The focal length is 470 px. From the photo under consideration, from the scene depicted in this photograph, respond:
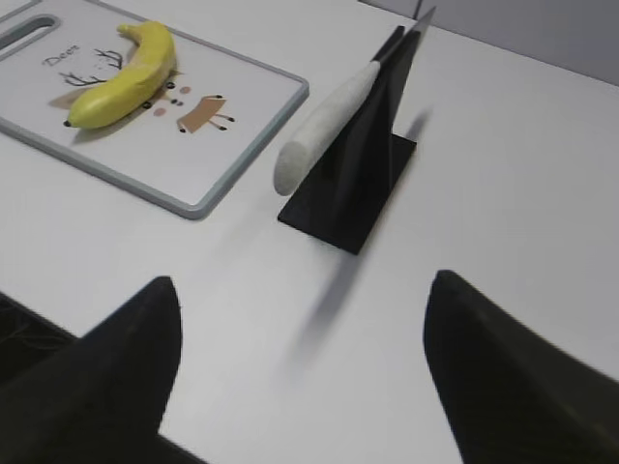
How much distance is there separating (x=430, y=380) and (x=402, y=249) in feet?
0.363

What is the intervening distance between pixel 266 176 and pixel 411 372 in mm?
215

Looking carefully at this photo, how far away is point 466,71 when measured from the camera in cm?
57.3

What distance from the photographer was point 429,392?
0.333 meters

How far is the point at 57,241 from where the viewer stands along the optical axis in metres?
0.382

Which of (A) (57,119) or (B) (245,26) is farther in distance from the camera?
(B) (245,26)

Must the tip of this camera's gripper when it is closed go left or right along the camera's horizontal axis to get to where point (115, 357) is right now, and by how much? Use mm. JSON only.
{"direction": "left", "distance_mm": 33}

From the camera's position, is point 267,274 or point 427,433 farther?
point 267,274

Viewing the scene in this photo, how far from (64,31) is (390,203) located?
424 mm

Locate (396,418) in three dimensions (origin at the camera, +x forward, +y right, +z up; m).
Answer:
(0.320, 0.057, -0.137)

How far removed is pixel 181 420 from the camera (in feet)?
1.010

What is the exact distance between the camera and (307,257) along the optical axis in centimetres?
39.3

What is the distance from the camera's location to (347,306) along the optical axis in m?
0.368

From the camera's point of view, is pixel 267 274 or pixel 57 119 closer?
pixel 267 274

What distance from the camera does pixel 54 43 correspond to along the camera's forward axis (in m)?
0.535

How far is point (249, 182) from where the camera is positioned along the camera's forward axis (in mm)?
438

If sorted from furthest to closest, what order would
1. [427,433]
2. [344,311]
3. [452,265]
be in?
[452,265] > [344,311] > [427,433]

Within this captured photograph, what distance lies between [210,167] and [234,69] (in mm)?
153

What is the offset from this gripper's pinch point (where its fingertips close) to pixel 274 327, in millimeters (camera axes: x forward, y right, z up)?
(232, -26, -59)

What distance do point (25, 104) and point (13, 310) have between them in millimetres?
225

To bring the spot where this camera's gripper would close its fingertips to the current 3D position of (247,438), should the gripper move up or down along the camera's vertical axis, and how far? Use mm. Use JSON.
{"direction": "down", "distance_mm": 118}

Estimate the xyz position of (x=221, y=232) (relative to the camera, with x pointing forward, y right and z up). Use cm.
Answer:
(40.1, -7.6, -1.6)

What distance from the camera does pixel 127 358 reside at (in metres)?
0.087

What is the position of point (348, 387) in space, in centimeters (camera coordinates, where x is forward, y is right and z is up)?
(33.0, 2.6, -12.0)

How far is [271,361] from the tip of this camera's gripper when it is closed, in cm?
23.1

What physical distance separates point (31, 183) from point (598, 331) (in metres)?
0.483

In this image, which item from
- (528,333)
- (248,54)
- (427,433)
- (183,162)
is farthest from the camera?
(248,54)
